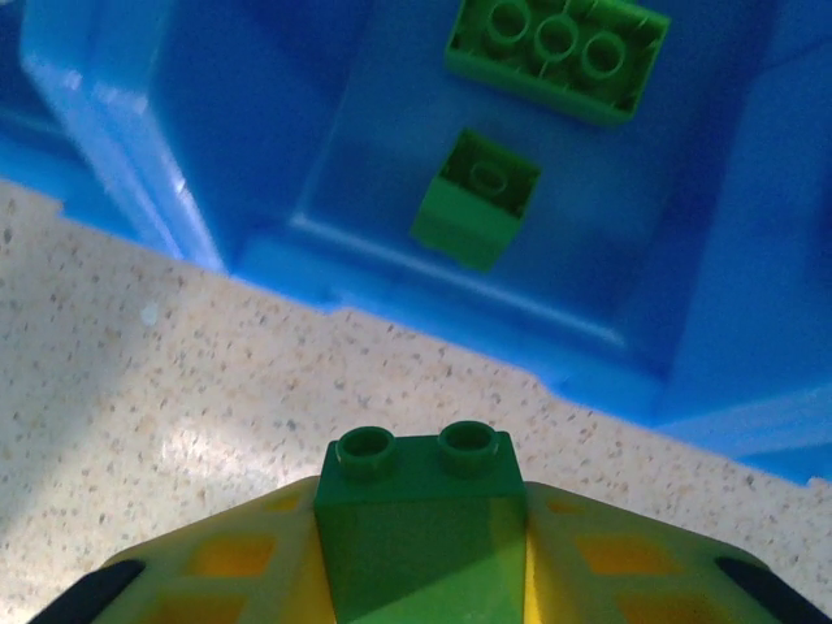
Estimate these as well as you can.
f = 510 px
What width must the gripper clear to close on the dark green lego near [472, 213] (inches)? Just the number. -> 1.2
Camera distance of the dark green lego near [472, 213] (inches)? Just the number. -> 6.4
